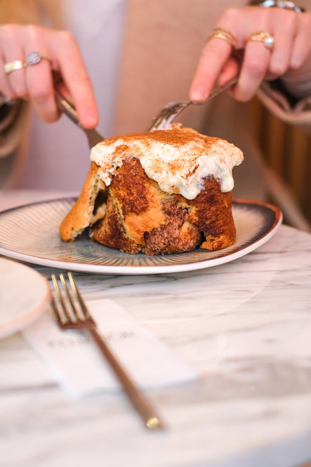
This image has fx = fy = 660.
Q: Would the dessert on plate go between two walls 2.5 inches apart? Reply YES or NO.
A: NO
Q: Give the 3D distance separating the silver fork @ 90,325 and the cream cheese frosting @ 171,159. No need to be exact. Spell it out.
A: six inches
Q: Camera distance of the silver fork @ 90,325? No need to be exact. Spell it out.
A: fourteen inches
